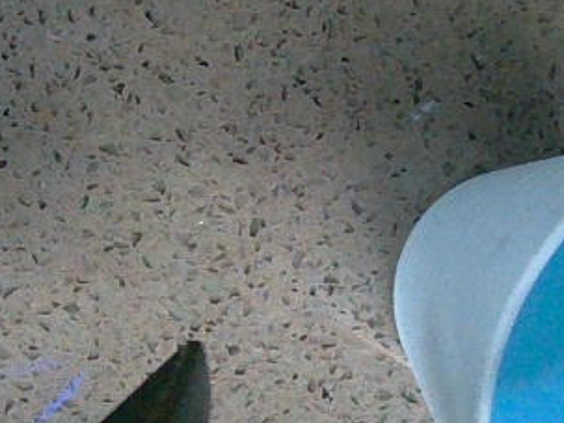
Q1. Give me the range from the camera to the surface at (x=447, y=71).
A1. About 16.8 centimetres.

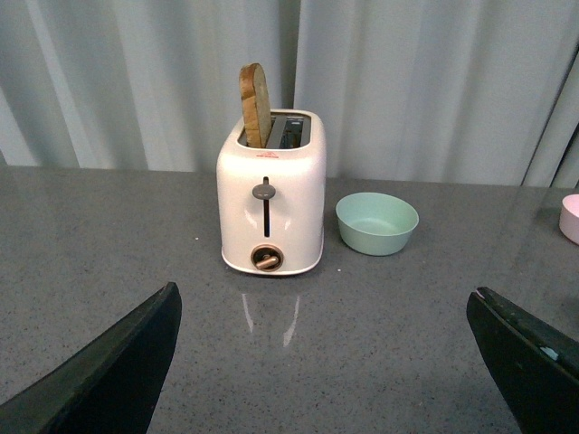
Q2. Give me the range from the camera to the surface at (x=275, y=185).
A2. About 38.5 centimetres.

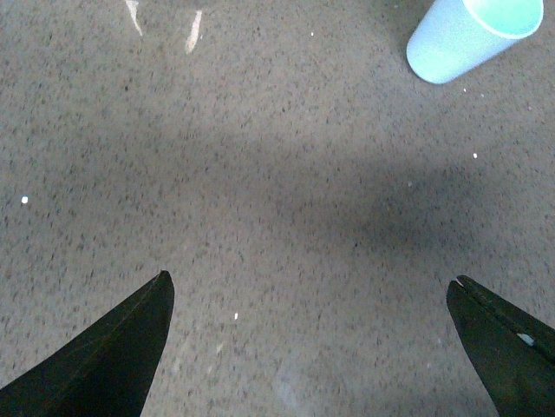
Q3. Give me the range from the camera to the surface at (x=292, y=402).
A3. About 23.7 centimetres.

